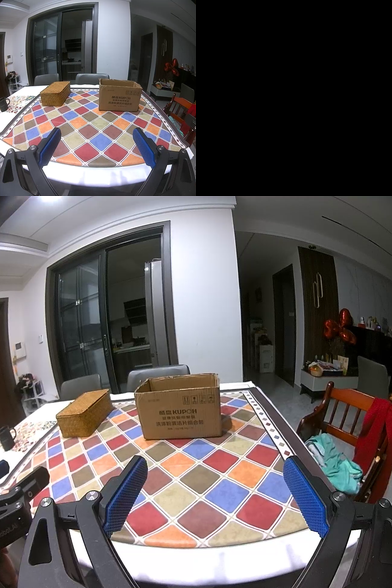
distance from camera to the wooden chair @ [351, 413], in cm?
172.8
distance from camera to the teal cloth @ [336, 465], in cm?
48.5
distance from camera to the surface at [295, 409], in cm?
204.7
